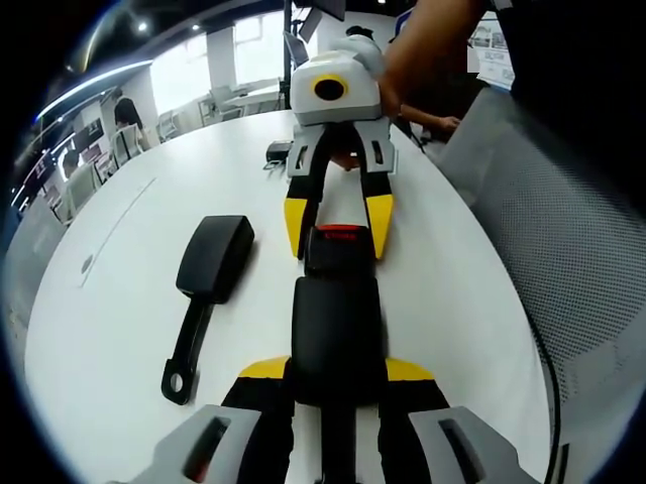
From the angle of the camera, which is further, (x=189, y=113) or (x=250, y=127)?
(x=189, y=113)

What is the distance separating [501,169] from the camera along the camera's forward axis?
0.193m

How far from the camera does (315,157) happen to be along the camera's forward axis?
17.8 centimetres

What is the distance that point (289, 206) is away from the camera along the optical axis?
16.9 cm

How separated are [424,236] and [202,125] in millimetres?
5100

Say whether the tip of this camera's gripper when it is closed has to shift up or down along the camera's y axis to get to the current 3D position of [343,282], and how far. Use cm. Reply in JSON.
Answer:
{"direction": "up", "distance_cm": 4.5}

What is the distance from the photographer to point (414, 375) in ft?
0.263

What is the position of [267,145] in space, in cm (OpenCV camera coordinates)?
(-12.5, -21.7, 35.6)

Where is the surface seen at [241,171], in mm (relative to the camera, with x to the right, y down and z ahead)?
(-139, -132, 285)

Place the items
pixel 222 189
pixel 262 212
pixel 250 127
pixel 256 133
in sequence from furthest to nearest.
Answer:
pixel 250 127
pixel 256 133
pixel 222 189
pixel 262 212

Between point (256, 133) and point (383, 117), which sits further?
point (256, 133)

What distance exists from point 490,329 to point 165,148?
93.9cm

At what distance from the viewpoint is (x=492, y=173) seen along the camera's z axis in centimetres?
21.0

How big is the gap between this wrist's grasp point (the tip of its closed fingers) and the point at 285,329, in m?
0.043

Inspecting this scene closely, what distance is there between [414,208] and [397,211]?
0.92 inches

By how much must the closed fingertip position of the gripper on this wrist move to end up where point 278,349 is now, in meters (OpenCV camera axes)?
(-0.039, 0.001, 0.011)

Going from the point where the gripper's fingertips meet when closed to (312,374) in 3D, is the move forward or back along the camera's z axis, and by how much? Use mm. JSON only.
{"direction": "back", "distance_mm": 24}

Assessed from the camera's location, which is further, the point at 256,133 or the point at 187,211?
the point at 256,133

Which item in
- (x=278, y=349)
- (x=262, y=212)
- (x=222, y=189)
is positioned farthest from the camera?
(x=222, y=189)

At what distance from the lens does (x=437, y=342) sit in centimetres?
12.7

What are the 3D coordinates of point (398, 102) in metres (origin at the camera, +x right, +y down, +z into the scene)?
(0.071, -0.169, 0.178)

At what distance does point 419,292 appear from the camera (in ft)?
0.503

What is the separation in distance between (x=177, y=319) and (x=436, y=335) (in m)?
0.200

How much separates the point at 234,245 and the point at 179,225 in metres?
0.130

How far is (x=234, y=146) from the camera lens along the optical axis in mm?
375

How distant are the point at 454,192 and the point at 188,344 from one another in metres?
0.338

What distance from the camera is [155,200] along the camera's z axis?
26.0 cm
